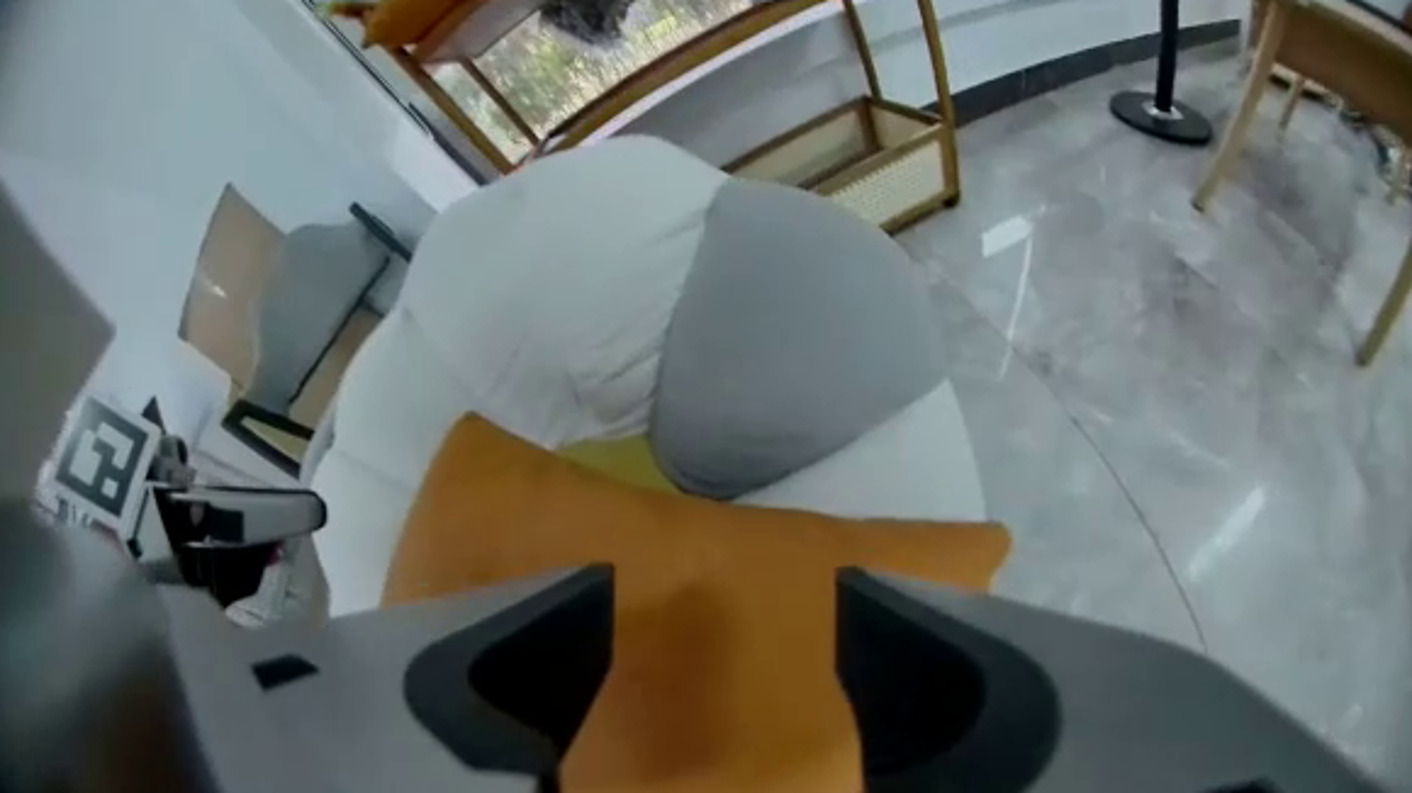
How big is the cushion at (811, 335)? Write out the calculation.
Real span ≈ 25.1 cm
Opposite edges: (758, 487), (854, 214)
Span in the image = √((854 − 758)² + (487 − 214)²) = 289 px
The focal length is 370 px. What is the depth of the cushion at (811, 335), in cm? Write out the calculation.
Distance = focal length × real span ÷ span in the image = 370 × 25.1 ÷ 289 = 32.1 cm
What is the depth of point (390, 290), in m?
0.737
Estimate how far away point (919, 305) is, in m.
0.270
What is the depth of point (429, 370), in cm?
44.8
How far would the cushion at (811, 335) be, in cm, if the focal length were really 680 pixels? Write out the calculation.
Distance = focal length × real span ÷ span in the image = 680 × 25.1 ÷ 289 = 59.1 cm
